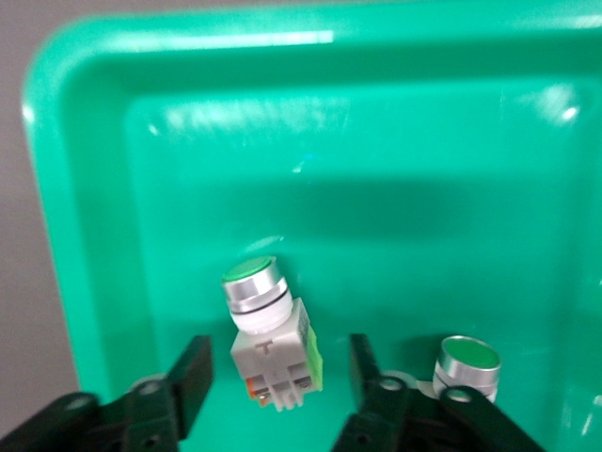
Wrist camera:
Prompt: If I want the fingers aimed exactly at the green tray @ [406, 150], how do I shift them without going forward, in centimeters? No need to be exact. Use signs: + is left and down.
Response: (-6, -10)

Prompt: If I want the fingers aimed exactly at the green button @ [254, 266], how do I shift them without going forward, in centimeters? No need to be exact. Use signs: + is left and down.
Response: (1, -5)

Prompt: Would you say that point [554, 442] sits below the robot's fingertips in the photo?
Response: yes

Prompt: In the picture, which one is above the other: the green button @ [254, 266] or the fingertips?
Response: the green button @ [254, 266]

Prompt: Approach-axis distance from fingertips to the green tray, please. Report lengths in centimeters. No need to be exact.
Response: 1

